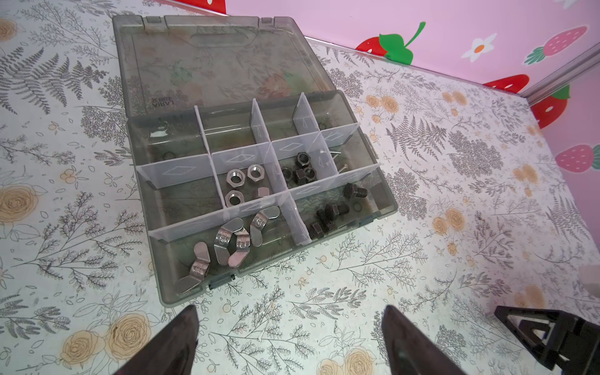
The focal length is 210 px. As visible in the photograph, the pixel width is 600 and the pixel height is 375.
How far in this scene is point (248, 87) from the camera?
34.7 centimetres

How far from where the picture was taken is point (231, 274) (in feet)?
0.694

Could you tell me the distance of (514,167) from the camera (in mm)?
448

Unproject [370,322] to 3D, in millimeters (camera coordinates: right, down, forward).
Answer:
(100, 156, 273)

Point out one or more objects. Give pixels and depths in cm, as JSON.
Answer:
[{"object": "wing nuts", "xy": [227, 240], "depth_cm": 24.6}]

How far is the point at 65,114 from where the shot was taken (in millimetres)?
266

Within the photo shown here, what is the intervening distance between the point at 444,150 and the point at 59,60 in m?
0.634

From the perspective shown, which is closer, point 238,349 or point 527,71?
point 238,349

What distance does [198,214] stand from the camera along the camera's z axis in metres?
0.264

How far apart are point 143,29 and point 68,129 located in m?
0.187

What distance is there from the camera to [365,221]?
26.6 centimetres

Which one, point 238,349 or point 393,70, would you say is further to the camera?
point 393,70

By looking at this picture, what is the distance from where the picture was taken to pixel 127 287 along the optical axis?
22.5 cm

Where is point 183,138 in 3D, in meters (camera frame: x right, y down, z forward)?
(-0.148, -0.071, 0.286)

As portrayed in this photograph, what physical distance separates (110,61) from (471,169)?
25.15 inches

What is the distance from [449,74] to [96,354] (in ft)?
2.596

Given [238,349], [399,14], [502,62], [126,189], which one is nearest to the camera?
[238,349]

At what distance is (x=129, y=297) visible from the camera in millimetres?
222
